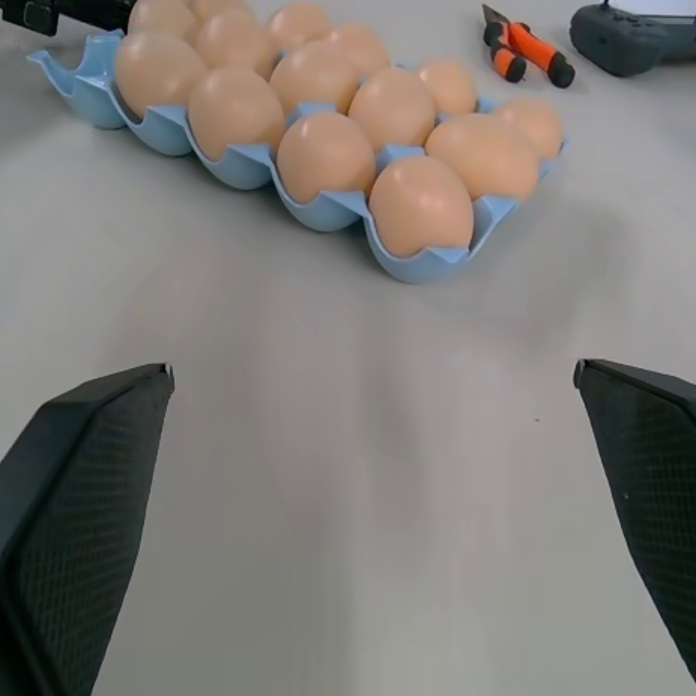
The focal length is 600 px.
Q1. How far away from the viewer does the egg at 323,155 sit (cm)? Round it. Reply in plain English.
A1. In camera coordinates, the egg at 323,155 has a depth of 24 centimeters.

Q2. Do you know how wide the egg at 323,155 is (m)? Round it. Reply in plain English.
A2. The egg at 323,155 is approximately 0.04 meters in width.

